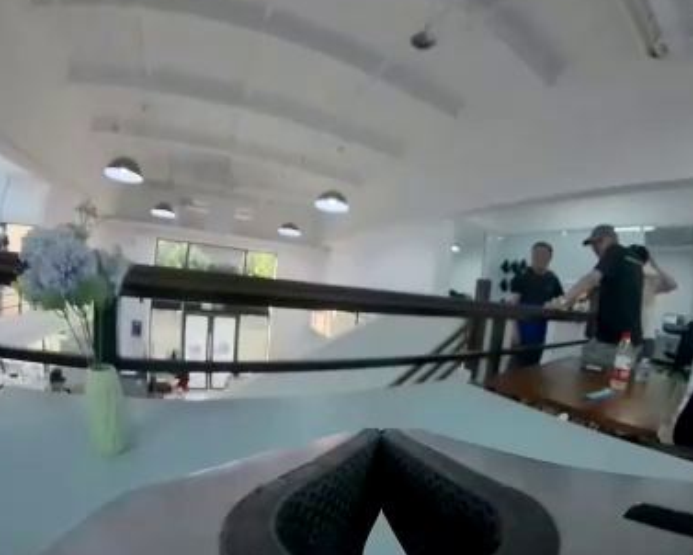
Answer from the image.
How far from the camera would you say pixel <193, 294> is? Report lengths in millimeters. 630
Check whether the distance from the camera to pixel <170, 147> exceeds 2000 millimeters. Yep
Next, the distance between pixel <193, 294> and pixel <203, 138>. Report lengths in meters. 5.216
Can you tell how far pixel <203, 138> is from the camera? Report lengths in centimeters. 457.2
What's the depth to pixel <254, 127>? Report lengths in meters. 4.380
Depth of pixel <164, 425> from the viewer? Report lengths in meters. 0.401
